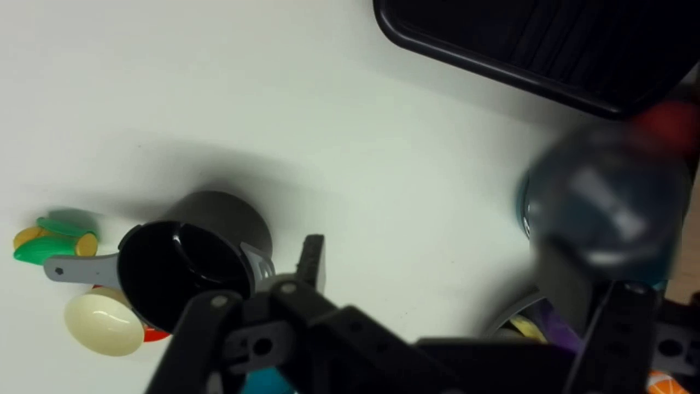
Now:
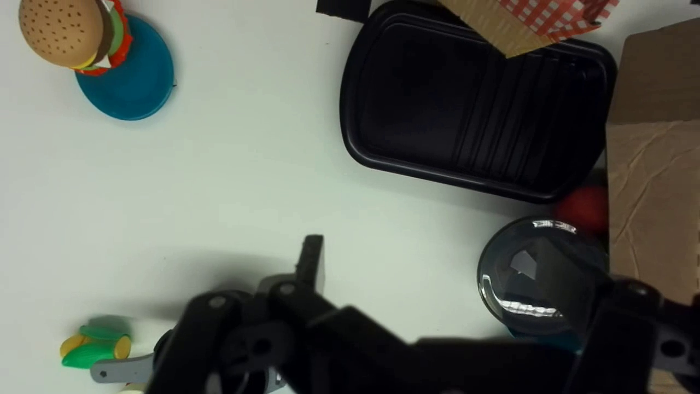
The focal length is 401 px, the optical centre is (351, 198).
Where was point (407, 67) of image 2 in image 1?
out of view
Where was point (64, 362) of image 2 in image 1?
[17, 255]
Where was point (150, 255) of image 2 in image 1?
[121, 141]
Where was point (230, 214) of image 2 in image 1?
[221, 97]
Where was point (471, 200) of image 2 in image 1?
[523, 106]
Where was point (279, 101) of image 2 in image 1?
out of view
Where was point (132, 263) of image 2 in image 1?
[99, 148]
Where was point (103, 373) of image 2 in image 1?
[58, 270]
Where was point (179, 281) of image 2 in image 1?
[156, 176]
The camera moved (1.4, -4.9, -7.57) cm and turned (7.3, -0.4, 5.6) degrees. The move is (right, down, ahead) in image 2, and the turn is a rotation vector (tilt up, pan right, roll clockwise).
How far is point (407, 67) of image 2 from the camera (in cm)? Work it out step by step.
Match in image 1: out of view, so can't triangulate
Depth by eye ≈ 38.9 cm
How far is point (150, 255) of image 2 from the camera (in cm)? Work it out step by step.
Match in image 1: (121, 141)
Lens distortion: small
With the camera's turn undone = (121, 141) rotated by (-7.3, 0.4, -5.6) degrees = (124, 215)
Parallax in y = 215 - 255 = -40 px
Pixels from centre = 215 - 198 = 17 px
Depth = (focal length · move down - pixels from centre · move ahead) / parallax = (401 · (-4.9) - 17 · (-7.57)) / (-40) = (-1964.9 - (-128.69)) / (-40) = -1836.21 / (-40) = 45.9 cm
